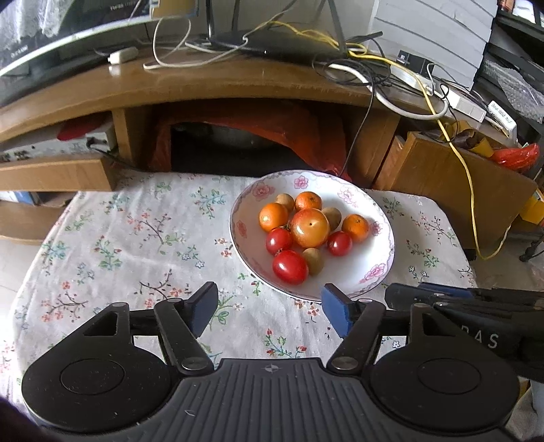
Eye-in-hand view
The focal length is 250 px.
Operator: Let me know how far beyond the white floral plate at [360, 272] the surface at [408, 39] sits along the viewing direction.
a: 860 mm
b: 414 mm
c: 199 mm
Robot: c
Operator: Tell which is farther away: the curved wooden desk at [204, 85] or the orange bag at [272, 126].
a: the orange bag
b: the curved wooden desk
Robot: a
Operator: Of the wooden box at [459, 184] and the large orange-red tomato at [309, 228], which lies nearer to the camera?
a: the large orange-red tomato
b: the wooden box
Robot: a
